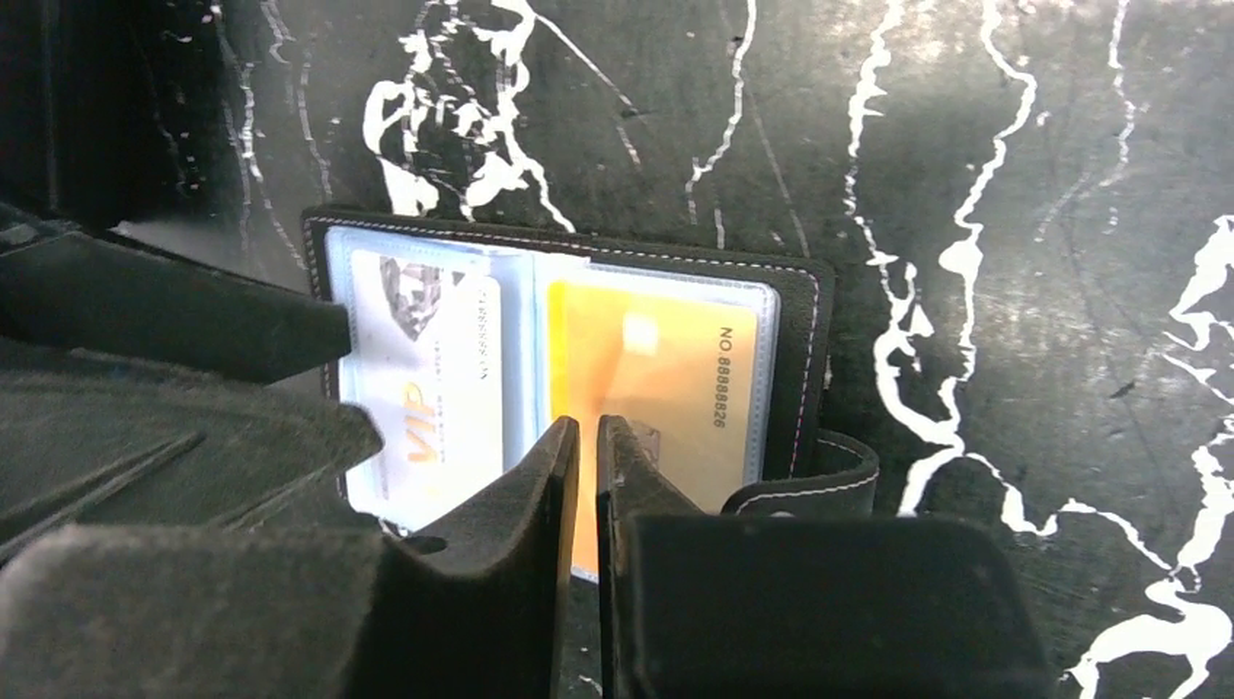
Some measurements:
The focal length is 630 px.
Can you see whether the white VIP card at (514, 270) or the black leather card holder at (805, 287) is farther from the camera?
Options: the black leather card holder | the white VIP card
the white VIP card
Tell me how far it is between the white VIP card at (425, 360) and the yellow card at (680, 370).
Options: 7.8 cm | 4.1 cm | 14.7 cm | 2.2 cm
7.8 cm
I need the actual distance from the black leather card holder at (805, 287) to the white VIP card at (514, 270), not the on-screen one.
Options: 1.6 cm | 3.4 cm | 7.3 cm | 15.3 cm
7.3 cm
